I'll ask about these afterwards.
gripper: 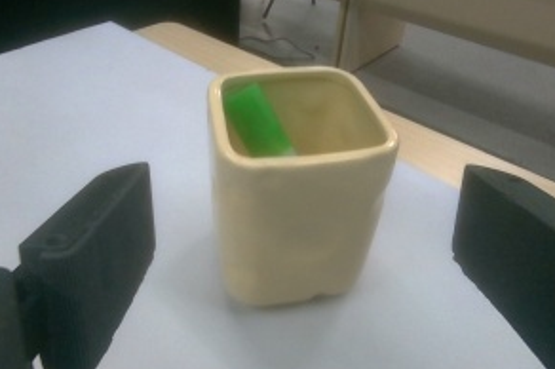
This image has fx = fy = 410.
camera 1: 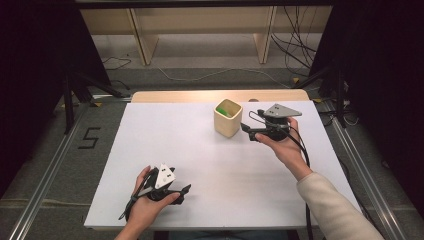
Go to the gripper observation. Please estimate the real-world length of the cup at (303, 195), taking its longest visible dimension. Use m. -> approximately 0.131 m
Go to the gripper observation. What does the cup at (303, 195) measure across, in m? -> approximately 0.080 m
